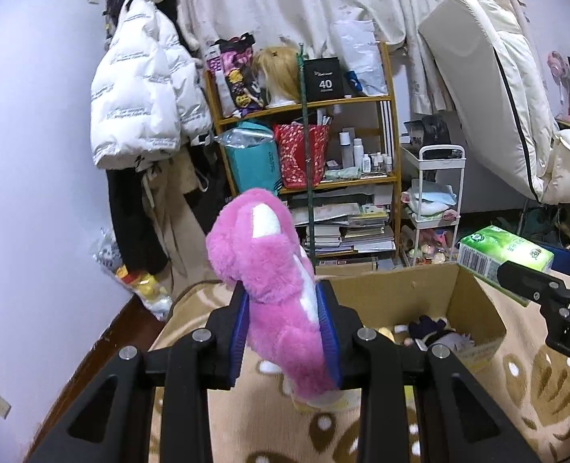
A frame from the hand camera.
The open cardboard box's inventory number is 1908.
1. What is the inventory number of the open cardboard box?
The open cardboard box's inventory number is 1908.
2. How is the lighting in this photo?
Bright and fairly even
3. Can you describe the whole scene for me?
Your black gripper with blue pads is holding a fluffy toy above an open cardboard box on a patterned tan blanket, and another black gripper at the right holds a green and white package. Behind them is a cluttered room with a shelf of bottles, bags and papers, and a small white rack. Clothes hang on the left side.
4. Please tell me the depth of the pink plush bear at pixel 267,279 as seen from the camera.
9.3 centimeters
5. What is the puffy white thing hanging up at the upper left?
It is a white puffer jacket.
